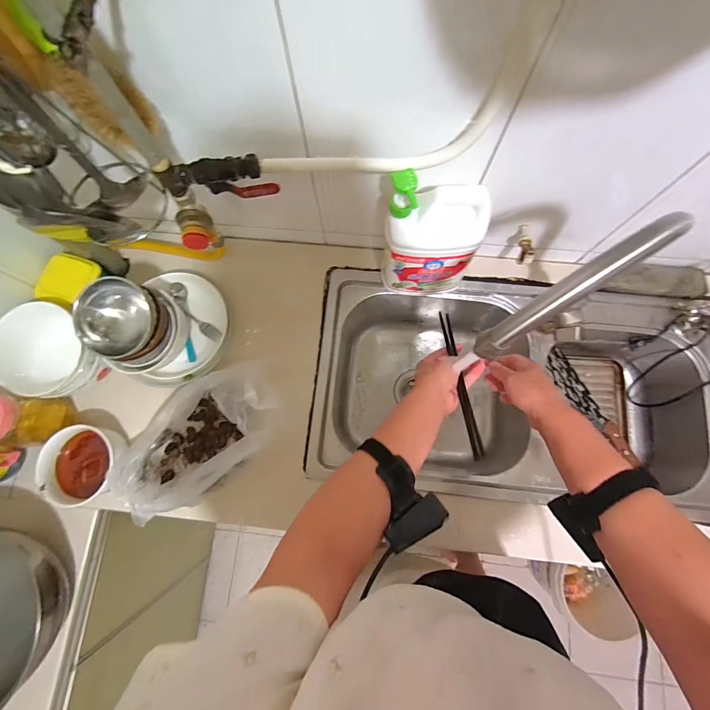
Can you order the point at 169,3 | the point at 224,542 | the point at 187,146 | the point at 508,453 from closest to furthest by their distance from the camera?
the point at 169,3, the point at 187,146, the point at 508,453, the point at 224,542

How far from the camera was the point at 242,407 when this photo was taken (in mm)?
585

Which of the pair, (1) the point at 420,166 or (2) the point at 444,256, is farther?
(2) the point at 444,256

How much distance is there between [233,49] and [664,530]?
0.61 metres

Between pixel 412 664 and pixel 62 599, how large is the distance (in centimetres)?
60.4

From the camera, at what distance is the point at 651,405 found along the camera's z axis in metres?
0.71

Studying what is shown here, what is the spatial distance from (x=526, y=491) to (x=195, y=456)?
56.9 cm

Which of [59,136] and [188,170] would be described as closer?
[59,136]

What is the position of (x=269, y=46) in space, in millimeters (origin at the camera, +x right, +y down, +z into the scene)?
(-88, -316, 359)

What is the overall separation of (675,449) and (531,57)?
0.72 m

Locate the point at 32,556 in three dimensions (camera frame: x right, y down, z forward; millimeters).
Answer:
(-493, 308, 536)

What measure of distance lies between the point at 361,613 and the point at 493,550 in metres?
0.41

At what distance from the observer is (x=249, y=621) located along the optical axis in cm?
22.4

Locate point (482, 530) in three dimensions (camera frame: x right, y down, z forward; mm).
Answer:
(217, 298, 594)

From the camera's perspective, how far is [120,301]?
0.56 metres

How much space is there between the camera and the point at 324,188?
0.56m

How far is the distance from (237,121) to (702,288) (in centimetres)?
82.2

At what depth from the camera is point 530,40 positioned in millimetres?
320

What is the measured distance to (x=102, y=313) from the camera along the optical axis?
1.796 ft

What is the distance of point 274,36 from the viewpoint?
1.143 ft

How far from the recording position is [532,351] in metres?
0.66

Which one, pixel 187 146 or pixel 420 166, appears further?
pixel 187 146

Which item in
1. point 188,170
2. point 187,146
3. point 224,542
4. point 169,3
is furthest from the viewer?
point 224,542
